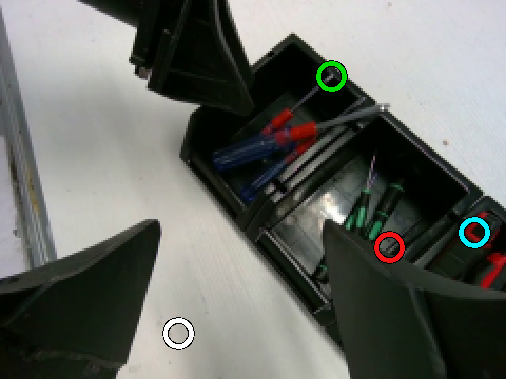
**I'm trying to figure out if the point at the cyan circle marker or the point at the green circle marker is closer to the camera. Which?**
the point at the cyan circle marker

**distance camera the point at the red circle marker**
32.7 centimetres

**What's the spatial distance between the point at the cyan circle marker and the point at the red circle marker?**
10.8 centimetres

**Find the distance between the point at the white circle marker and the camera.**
33.8 centimetres

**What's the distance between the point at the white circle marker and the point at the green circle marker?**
31.6 centimetres

